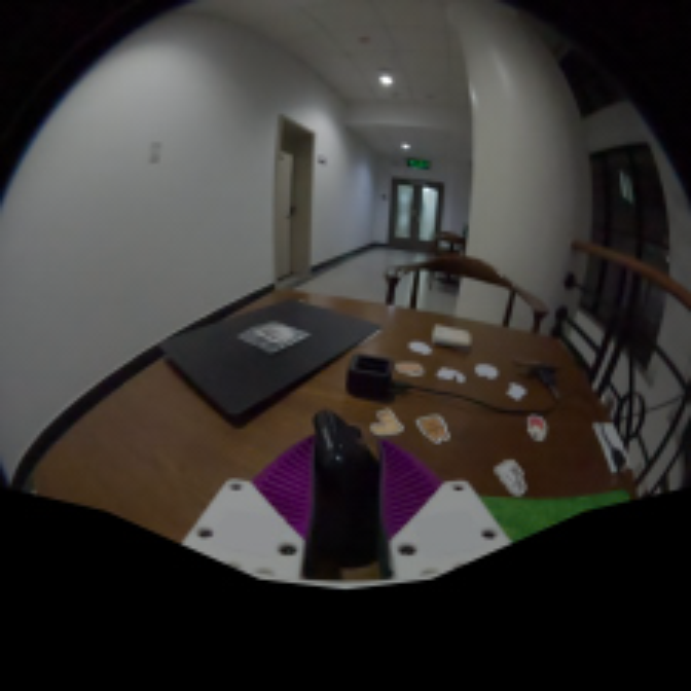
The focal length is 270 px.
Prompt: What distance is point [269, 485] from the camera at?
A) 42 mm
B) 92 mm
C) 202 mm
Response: B)

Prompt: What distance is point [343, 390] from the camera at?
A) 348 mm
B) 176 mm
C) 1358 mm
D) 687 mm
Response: A)

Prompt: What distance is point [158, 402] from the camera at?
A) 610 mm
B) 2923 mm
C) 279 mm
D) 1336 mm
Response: C)

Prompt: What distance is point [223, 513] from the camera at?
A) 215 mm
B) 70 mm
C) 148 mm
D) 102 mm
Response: B)

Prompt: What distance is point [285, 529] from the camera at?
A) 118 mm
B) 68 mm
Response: B)

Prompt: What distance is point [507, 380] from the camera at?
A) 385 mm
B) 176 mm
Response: A)

